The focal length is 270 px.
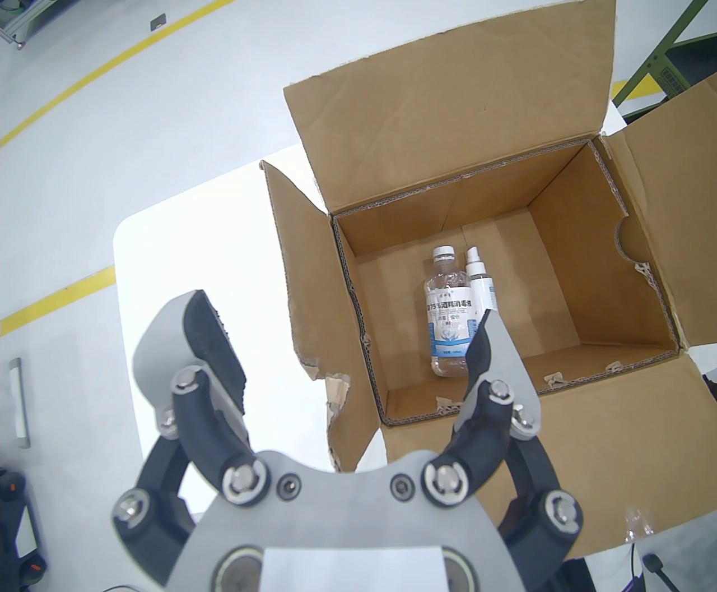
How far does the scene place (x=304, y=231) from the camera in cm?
22.0

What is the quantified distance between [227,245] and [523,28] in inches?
19.54

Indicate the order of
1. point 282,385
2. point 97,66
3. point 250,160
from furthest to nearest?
1. point 97,66
2. point 250,160
3. point 282,385

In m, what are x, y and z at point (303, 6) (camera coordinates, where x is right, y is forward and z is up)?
(-0.245, 1.322, 1.563)

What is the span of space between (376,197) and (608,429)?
30.5cm

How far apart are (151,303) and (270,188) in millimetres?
473

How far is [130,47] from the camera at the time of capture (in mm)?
1486

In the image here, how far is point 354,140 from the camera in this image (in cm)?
25.7

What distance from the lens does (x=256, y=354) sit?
46.1 cm

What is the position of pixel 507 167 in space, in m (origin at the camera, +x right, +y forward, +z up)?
(0.177, 0.290, 0.145)

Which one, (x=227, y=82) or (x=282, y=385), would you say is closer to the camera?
(x=282, y=385)

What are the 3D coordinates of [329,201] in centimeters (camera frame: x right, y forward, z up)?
(-2.2, 29.4, 10.6)

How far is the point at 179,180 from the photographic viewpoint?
128.0cm

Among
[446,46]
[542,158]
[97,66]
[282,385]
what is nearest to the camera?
[446,46]

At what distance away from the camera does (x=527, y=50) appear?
0.22 m

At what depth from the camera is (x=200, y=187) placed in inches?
20.62

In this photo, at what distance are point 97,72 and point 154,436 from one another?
91.84 inches

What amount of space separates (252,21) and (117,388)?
202.1 cm

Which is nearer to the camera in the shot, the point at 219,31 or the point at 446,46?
the point at 446,46

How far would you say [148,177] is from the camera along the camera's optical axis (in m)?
1.31

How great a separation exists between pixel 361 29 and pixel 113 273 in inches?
67.59

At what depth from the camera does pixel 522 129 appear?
0.850 ft

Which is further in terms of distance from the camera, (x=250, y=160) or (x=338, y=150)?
(x=250, y=160)
